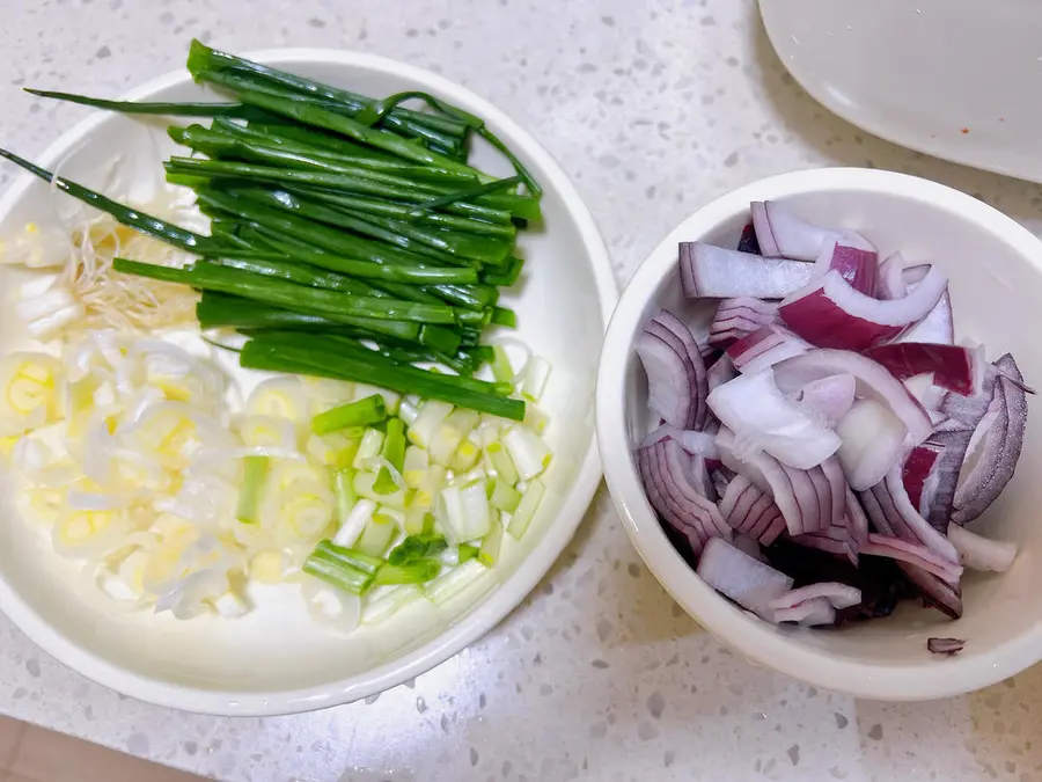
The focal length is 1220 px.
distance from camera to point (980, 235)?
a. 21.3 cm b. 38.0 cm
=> b. 38.0 cm
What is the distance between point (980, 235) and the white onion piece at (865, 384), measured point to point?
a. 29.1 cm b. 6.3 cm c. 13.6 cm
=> b. 6.3 cm
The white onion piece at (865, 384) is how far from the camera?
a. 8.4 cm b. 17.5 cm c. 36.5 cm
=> c. 36.5 cm
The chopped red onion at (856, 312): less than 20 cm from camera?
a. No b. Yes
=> a. No
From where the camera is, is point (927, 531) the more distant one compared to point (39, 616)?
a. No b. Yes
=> a. No
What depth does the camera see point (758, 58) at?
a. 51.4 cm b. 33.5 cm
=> a. 51.4 cm
